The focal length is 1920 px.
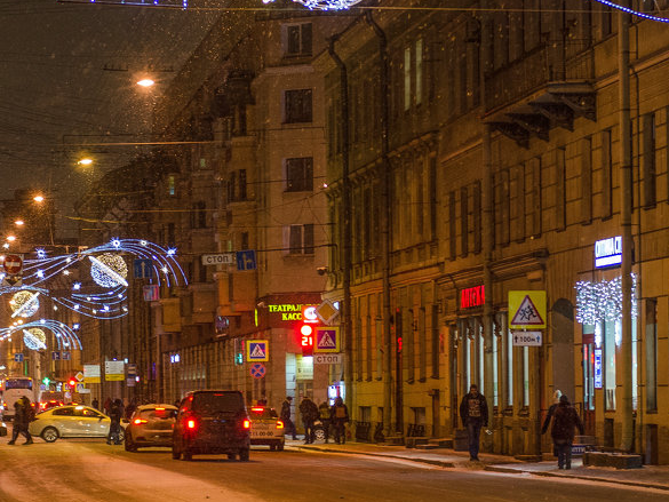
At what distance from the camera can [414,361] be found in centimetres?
6099

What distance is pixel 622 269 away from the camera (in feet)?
124

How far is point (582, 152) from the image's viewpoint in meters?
45.0

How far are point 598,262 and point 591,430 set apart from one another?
4.33m

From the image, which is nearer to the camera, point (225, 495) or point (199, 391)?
point (225, 495)

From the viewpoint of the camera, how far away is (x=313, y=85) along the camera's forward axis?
78.6m

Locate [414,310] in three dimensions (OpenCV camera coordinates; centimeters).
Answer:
(255, 189, 6114)

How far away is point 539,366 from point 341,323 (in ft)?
71.8

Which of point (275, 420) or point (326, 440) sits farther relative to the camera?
point (326, 440)

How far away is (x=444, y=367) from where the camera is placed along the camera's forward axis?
57190mm

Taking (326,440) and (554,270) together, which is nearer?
(554,270)

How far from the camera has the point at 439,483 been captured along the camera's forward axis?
31988 millimetres

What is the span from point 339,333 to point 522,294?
24760 millimetres

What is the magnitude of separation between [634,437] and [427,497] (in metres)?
12.2

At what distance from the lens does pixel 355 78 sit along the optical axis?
223ft

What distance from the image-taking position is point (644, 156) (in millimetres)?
41708

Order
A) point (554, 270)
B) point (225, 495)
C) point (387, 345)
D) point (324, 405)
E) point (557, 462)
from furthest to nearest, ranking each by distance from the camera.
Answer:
point (324, 405)
point (387, 345)
point (554, 270)
point (557, 462)
point (225, 495)

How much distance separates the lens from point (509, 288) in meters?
51.4

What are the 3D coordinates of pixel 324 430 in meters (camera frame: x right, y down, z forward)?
(-0.34, 5.94, 63.81)

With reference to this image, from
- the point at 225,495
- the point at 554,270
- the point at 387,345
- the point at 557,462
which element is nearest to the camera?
the point at 225,495

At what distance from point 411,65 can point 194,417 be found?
62.7ft

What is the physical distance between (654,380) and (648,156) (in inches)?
191

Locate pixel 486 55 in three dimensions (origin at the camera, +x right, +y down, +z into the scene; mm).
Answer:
(4116, -5292, 51831)
